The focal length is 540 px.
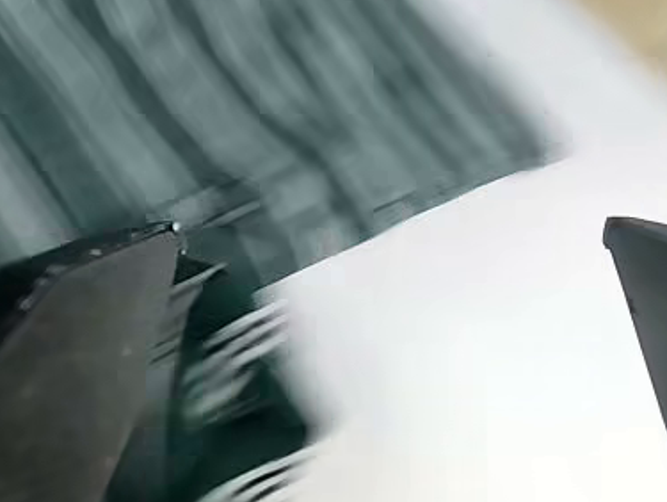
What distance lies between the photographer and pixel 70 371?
73mm

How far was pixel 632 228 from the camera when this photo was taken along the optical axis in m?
0.091

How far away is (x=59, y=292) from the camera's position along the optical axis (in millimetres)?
71

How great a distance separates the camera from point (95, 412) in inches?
3.10

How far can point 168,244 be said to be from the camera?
0.099 metres

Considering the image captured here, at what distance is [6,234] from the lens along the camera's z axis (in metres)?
0.162

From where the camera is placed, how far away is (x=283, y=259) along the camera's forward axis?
0.200 meters

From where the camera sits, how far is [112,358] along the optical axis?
82 millimetres

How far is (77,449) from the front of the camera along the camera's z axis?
0.075 meters

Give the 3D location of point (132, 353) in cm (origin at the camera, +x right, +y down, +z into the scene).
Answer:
(-3.1, 1.6, 8.8)
